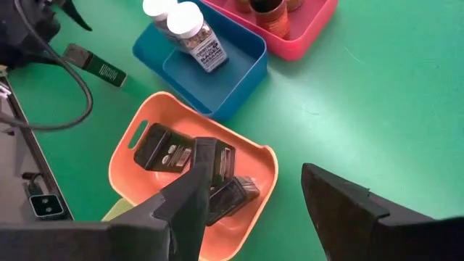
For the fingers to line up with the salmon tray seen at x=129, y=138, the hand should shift 16 centimeters to the left.
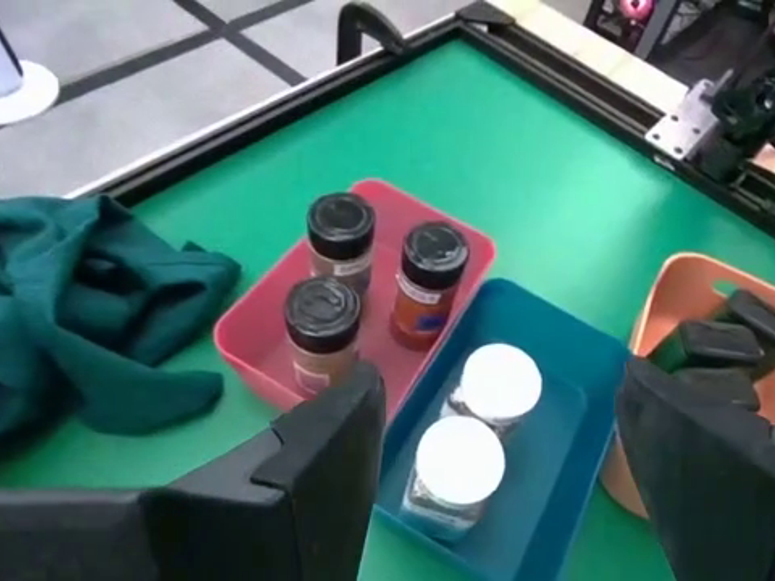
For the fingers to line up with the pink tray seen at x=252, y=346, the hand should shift 16 centimeters to the left.
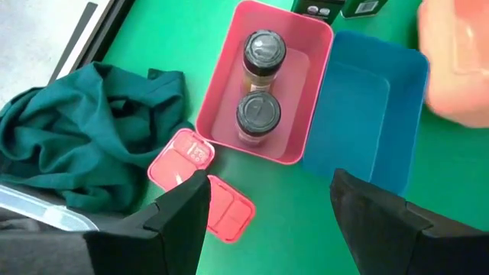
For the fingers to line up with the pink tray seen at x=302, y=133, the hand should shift 6 centimeters to the right.
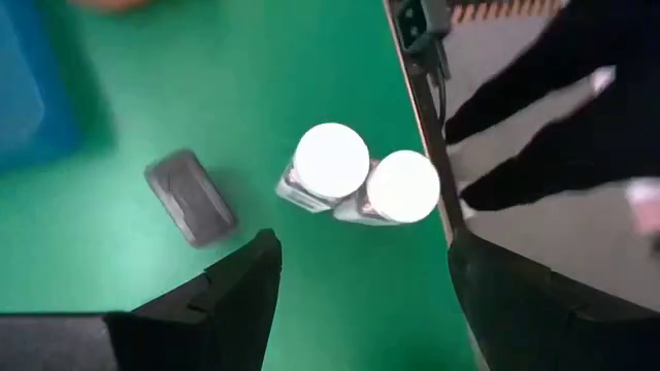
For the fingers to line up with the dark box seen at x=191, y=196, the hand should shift 9 centimeters to the left.
